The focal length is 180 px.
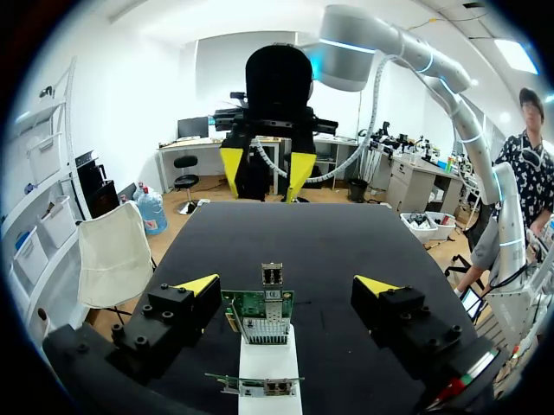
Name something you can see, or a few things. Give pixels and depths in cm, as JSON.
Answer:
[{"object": "boards", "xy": [258, 303], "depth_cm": 15.0}]

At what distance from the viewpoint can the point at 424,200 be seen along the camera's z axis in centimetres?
159.5

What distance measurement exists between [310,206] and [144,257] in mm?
906

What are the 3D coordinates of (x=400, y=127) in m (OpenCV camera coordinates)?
(1.966, -1.440, 2.421)

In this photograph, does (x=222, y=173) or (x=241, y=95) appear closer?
(x=241, y=95)

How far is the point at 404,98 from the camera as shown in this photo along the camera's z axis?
7.081 ft

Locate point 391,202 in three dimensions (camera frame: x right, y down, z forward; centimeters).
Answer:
(122.0, -10.1, 184.0)

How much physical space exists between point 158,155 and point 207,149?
2.703 ft

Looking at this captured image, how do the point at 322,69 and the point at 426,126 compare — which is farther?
the point at 426,126

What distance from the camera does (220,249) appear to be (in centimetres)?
39.6

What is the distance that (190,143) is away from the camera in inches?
86.49

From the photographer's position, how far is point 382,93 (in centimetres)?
219.8

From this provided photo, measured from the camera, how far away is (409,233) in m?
0.465

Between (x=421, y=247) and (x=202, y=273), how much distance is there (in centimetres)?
56.0

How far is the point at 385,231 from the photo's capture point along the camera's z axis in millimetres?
477

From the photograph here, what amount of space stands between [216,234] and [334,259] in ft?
0.964

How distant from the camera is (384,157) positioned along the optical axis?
2163mm

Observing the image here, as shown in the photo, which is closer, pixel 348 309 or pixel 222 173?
pixel 348 309
